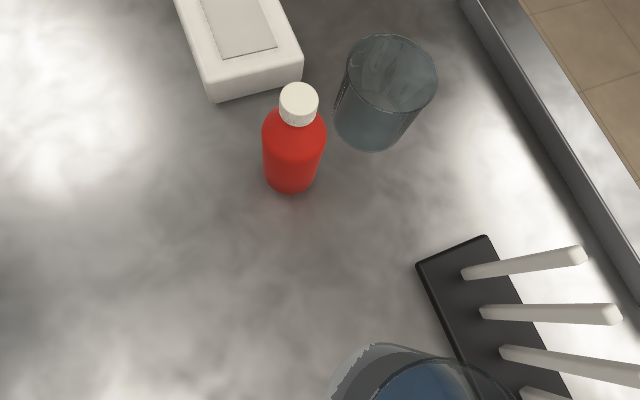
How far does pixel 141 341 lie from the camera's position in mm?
311

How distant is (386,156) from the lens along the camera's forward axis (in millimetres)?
400

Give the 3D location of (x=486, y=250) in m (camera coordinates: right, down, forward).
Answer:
(0.176, 0.053, 0.367)

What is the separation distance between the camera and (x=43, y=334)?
302 mm

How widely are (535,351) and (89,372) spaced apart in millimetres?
383

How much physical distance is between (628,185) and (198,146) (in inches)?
19.14

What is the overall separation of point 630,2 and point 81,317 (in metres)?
2.612

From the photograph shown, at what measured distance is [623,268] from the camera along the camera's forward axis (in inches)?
15.27

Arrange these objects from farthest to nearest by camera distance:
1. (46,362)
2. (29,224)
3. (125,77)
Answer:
(125,77)
(29,224)
(46,362)

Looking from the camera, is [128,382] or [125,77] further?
[125,77]

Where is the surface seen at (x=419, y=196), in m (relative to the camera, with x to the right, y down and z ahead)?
(0.112, -0.004, 0.391)

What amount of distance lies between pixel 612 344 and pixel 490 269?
195mm

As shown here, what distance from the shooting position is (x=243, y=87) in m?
0.377

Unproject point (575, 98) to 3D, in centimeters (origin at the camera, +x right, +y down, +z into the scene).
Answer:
(31.3, -12.4, 42.5)

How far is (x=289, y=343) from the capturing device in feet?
1.073

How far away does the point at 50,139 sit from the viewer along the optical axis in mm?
353

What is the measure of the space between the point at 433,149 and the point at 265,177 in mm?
201

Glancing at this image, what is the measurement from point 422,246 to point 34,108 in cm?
43.2

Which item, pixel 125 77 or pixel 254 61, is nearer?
pixel 254 61

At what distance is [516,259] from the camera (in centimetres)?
27.6

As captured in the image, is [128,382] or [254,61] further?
[254,61]

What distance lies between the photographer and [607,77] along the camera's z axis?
1.622 m

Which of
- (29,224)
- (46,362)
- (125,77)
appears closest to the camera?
(46,362)
